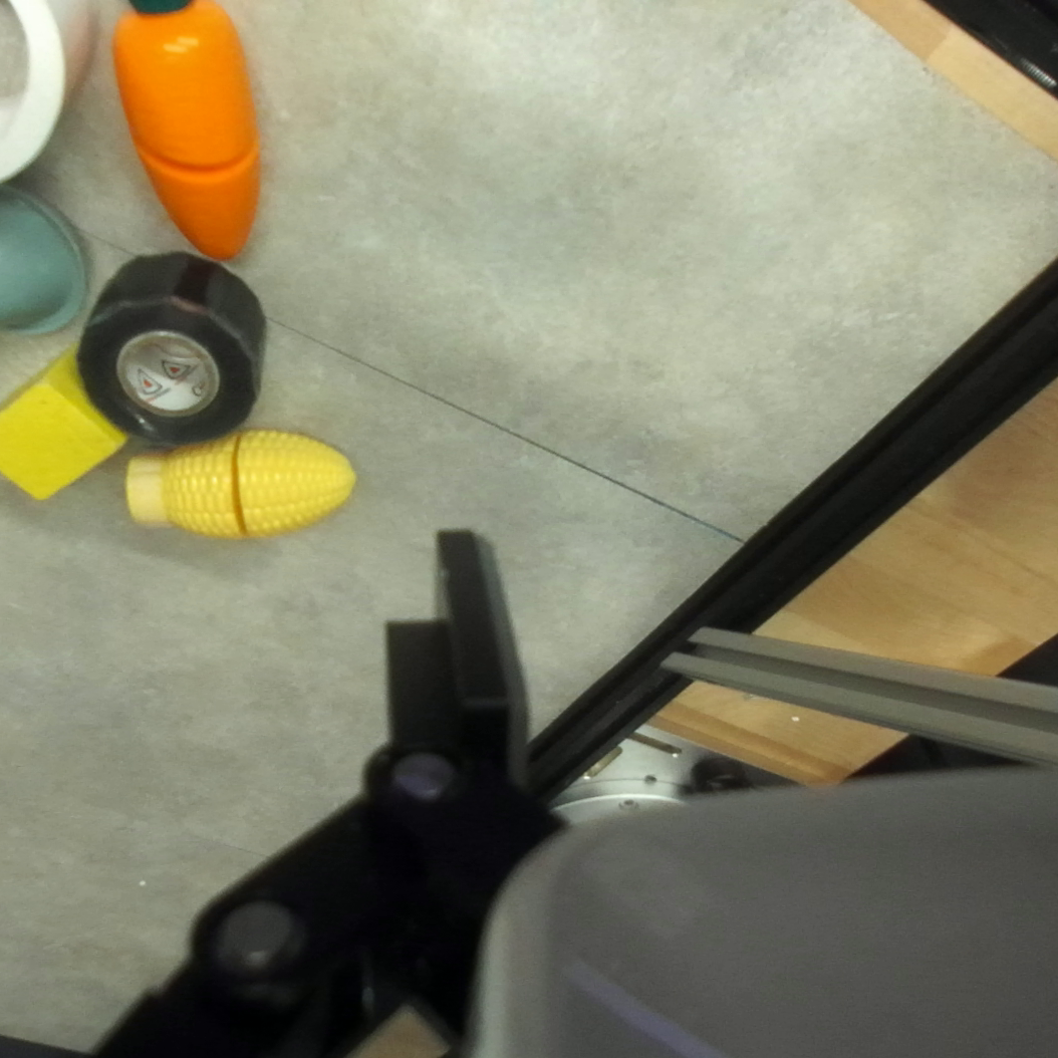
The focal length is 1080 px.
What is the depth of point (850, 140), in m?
0.312
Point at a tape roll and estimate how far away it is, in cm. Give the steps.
Pixel: (176, 325)
Edge pixels: (88, 320), (259, 377)
Apparent size = √((259 − 88)² + (377 − 320)²) = 180 px
True size ≈ 5.3 cm
Distance from the camera = focal length × true size ÷ apparent size = 1080 × 5.3 ÷ 180 = 31.8 cm
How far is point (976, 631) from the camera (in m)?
0.445
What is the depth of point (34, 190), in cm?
32.8
